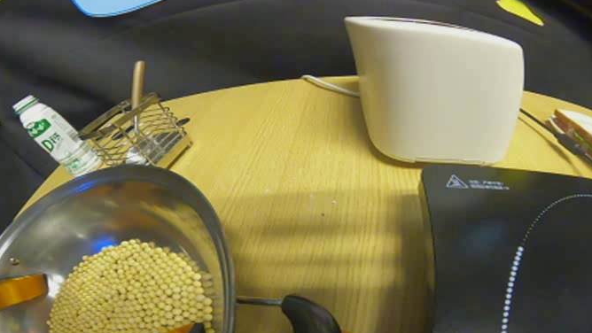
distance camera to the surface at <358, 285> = 0.162 meters.
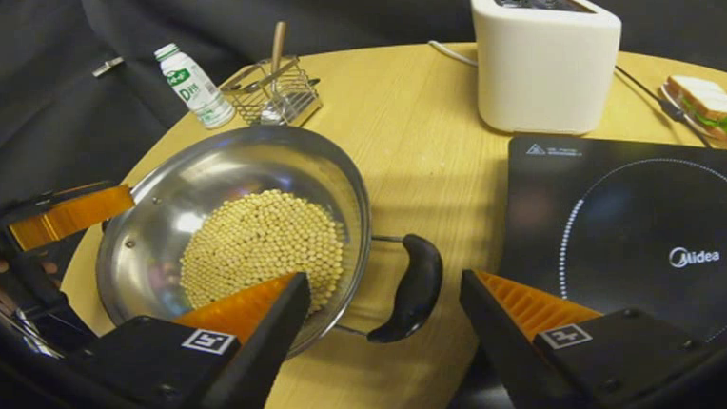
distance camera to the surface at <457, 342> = 0.176 meters.
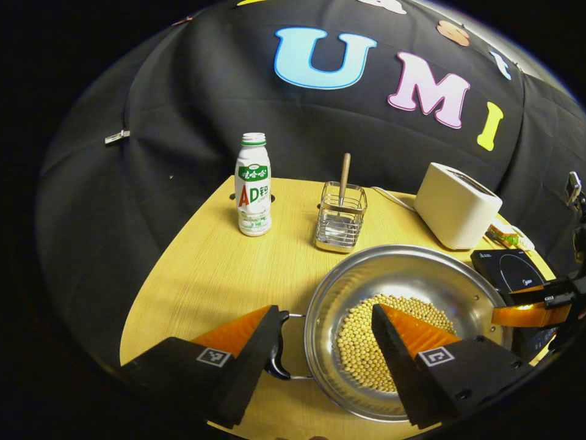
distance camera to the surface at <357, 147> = 0.610 meters.
